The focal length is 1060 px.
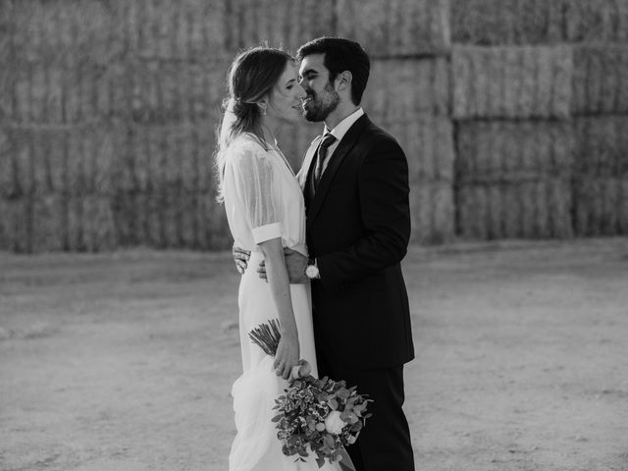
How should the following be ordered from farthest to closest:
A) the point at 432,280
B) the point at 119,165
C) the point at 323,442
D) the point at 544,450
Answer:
the point at 119,165 > the point at 432,280 > the point at 544,450 > the point at 323,442

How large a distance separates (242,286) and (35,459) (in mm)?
1968

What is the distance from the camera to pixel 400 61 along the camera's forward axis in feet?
40.0

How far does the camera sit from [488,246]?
40.7ft

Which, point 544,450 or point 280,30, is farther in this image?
point 280,30

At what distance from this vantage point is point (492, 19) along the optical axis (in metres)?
12.5

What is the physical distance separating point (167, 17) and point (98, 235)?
103 inches

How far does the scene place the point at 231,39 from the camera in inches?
476

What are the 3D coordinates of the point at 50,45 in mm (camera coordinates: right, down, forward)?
(-2983, -2150, 12023)

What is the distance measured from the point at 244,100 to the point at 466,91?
910 cm

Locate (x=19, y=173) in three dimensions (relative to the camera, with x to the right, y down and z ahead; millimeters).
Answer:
(-3401, -719, 12250)

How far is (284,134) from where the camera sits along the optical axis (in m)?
12.0

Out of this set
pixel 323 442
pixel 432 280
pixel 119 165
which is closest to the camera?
pixel 323 442

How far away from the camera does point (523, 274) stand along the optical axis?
10602 millimetres

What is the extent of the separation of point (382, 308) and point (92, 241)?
29.6 ft

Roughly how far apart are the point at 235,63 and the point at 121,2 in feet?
29.0

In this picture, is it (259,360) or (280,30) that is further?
(280,30)

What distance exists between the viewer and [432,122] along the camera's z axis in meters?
12.3

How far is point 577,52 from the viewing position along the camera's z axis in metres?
12.5

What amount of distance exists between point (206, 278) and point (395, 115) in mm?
3083

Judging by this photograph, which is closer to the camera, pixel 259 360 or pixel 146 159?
pixel 259 360

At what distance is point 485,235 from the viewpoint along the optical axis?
1266 centimetres

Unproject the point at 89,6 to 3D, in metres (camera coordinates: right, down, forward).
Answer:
(-2.52, -2.58, 11.95)
